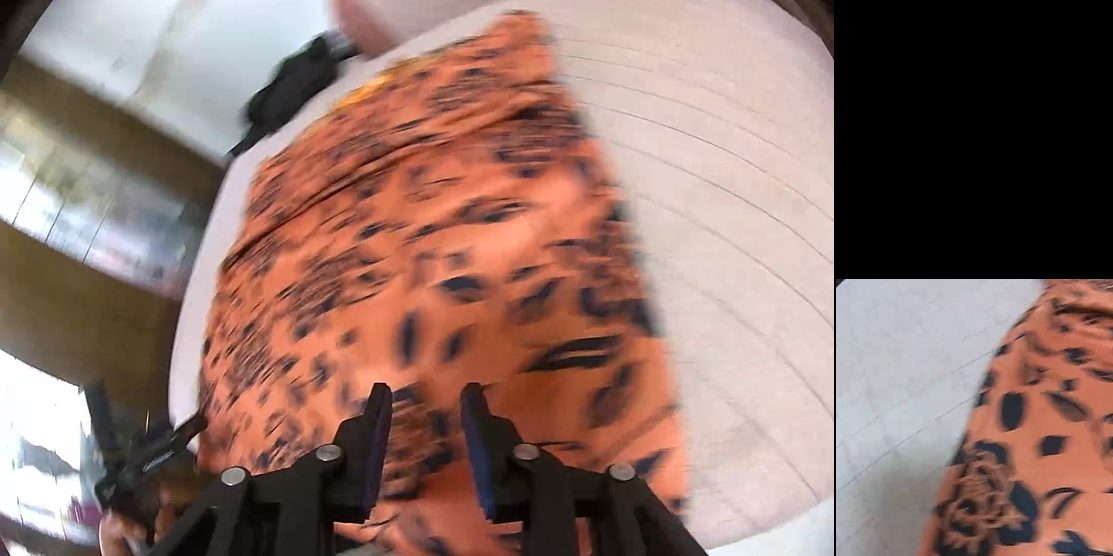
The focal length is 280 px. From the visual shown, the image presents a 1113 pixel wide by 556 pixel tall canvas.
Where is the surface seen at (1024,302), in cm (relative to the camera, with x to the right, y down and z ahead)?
(5.3, -12.9, 28.2)

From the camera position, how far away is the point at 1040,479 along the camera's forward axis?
13.8 cm

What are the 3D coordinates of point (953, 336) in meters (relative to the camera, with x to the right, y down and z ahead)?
(-0.020, -0.078, 0.256)

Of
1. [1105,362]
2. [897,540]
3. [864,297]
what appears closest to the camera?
[897,540]

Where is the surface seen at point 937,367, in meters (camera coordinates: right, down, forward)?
(-0.030, -0.043, 0.228)

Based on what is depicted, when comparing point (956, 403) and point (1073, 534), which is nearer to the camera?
point (1073, 534)

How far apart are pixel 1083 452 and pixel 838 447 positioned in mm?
178

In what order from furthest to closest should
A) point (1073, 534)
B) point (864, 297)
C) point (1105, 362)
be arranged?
1. point (864, 297)
2. point (1105, 362)
3. point (1073, 534)

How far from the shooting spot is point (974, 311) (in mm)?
284

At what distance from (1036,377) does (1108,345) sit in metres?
0.074

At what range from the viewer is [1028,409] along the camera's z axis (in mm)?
167

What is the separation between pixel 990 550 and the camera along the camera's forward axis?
124 millimetres

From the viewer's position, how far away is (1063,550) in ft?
0.382

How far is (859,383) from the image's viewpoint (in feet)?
0.787

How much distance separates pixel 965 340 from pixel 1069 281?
134 millimetres

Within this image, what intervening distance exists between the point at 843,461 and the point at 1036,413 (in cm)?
14.4

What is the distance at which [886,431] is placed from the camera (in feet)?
0.648

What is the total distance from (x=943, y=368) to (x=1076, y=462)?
13.4 centimetres

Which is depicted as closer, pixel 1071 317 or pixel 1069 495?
pixel 1069 495

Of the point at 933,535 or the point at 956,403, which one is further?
the point at 956,403

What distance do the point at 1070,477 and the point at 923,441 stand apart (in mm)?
99

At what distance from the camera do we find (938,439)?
0.602 ft

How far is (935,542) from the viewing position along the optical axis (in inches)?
5.18
